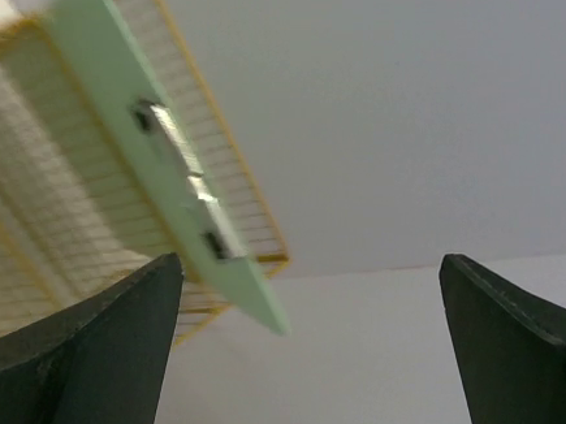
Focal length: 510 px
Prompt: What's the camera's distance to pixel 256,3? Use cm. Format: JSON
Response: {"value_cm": 43.4}

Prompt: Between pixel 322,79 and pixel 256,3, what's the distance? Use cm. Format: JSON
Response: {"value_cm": 8.6}

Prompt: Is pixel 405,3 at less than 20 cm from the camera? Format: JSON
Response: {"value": false}

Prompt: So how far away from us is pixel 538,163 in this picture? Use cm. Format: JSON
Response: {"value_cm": 40.7}

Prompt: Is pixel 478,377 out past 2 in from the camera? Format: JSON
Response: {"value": true}

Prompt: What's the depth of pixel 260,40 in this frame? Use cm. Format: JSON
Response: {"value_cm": 45.4}

